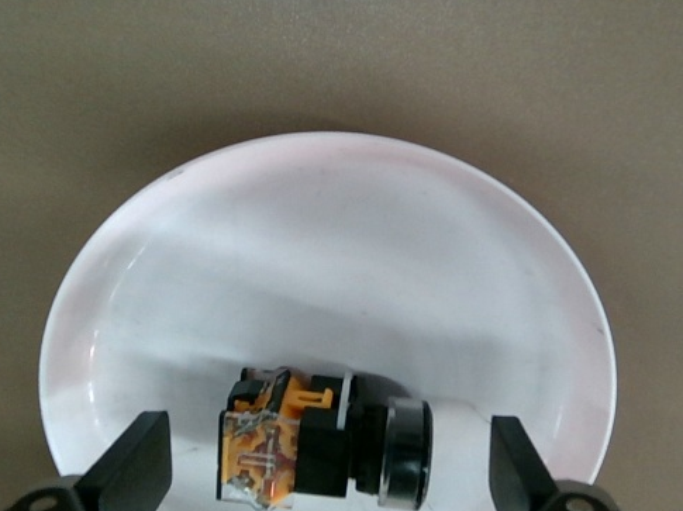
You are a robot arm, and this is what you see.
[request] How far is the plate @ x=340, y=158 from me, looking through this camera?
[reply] Estimated at 164 mm.
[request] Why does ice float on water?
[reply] Ice floats because it is less dense than liquid water.
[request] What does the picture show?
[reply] A black and orange push-button-like component lies on a white plate between two black gripper fingers, over a brown surface.
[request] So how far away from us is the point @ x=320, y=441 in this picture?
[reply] Its depth is about 169 mm.
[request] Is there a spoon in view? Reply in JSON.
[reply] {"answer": "no"}
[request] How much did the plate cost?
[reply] Can't tell from the photo.
